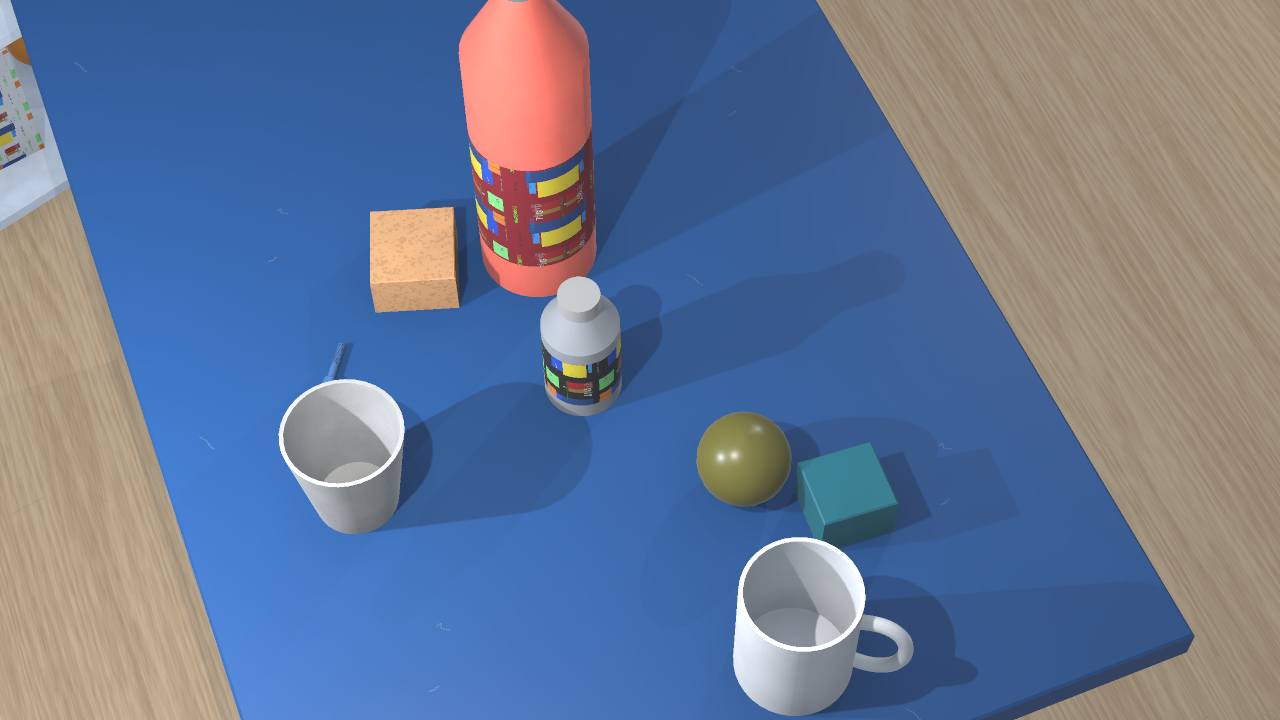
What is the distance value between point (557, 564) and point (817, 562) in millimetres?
195

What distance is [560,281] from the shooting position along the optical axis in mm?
1591

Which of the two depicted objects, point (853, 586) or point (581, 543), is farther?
point (581, 543)

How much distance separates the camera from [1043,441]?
153.2 cm

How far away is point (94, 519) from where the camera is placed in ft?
7.737

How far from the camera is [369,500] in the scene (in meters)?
1.444

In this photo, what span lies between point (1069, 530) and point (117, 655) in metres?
1.178

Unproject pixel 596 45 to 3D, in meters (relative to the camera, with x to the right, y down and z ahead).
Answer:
(-0.036, -0.258, 1.737)

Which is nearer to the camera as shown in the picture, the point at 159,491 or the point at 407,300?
the point at 407,300

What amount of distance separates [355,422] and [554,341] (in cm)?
15.1

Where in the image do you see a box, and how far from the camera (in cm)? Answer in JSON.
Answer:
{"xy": [414, 259], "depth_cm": 157.3}

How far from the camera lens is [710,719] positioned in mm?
1416

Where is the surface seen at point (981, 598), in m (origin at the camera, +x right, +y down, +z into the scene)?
(0.236, 0.165, 1.464)

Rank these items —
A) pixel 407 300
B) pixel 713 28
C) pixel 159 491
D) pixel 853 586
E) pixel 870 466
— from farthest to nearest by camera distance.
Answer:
pixel 159 491, pixel 713 28, pixel 407 300, pixel 870 466, pixel 853 586

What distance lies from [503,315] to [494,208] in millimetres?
103

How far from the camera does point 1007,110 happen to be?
2668 mm

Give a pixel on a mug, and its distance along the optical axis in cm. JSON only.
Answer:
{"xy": [805, 613], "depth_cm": 145.4}

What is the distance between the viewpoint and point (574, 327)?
1.469 meters

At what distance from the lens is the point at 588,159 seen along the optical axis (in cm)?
150.8
